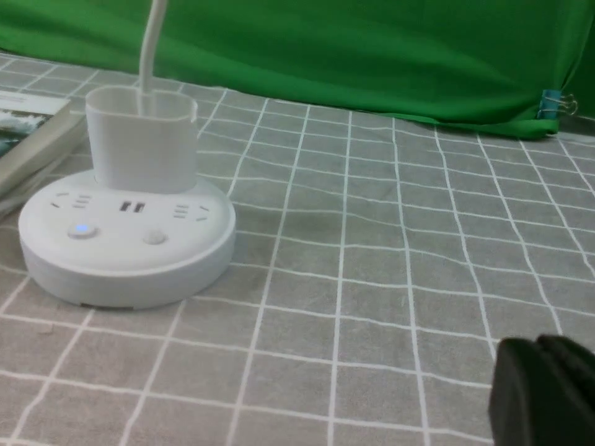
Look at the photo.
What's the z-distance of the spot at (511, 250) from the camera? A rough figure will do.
0.45 meters.
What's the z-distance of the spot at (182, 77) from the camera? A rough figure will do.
0.66 meters.
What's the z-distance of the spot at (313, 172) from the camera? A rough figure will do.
0.52 meters.
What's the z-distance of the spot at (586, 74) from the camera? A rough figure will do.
0.63 meters.
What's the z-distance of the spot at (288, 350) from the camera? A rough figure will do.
0.33 meters.
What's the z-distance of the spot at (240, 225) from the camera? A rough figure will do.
0.43 meters.
